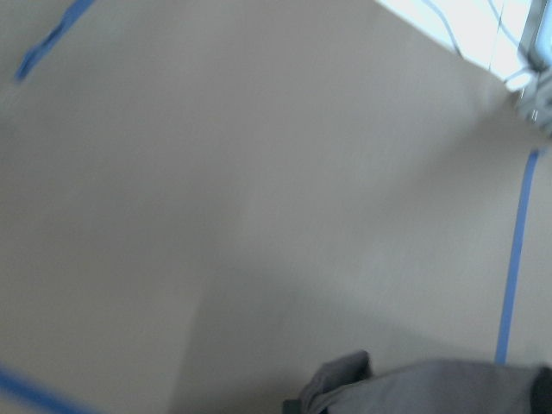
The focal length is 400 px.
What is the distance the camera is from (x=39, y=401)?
0.208m

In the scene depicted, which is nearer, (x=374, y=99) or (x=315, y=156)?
(x=315, y=156)

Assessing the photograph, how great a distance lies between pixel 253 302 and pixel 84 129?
0.161 meters

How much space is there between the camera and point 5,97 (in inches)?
10.13

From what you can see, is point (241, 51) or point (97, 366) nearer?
point (97, 366)

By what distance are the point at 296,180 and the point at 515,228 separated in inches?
8.54

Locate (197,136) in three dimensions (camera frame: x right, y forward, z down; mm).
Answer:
(-58, 294, -53)

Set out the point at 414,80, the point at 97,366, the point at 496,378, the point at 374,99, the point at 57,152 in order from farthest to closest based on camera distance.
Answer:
the point at 414,80 > the point at 374,99 > the point at 496,378 > the point at 57,152 > the point at 97,366

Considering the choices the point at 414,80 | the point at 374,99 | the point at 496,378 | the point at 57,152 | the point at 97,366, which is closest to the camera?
the point at 97,366

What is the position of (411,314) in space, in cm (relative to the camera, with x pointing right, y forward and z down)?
(10.2, 30.2, 7.9)

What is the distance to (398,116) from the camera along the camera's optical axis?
370 mm

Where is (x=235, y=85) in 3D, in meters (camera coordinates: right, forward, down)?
(-0.033, 0.321, -0.099)

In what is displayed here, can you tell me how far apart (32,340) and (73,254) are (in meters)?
0.051

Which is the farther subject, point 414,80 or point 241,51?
point 414,80

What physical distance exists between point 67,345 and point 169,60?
0.211 metres

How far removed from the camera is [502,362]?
31.4 cm

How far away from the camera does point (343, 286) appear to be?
0.953 ft

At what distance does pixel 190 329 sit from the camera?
246 millimetres

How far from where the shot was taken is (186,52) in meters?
0.317

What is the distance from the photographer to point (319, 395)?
0.726 feet

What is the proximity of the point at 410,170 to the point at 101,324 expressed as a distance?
0.884 ft

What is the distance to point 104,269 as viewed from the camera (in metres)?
0.242

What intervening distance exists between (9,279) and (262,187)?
6.56 inches
